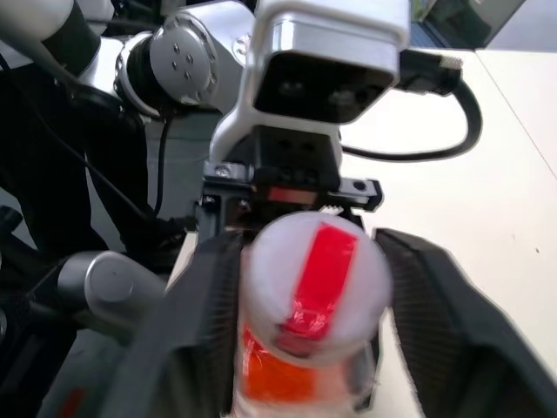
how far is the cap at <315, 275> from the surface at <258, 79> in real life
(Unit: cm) approx 6.4 cm
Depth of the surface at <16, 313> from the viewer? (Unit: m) Somewhere near 0.375 m.
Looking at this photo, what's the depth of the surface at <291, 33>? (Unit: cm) The camera is 9.0 cm from the surface at <291, 33>.
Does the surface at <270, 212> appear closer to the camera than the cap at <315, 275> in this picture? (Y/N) N
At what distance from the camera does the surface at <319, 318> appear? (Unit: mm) It's roughly 75 mm from the lens.
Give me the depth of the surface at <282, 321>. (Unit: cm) About 7.4 cm.
